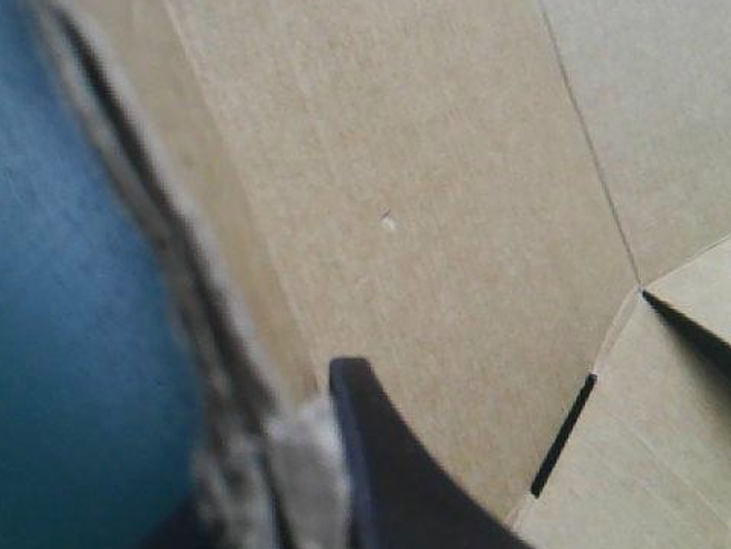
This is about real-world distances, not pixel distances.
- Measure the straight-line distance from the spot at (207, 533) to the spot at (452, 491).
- Approximately 26mm
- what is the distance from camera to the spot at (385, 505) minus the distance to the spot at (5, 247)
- Approximately -177mm
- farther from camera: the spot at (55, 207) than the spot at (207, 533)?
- Yes
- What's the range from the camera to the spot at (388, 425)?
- Approximately 96mm
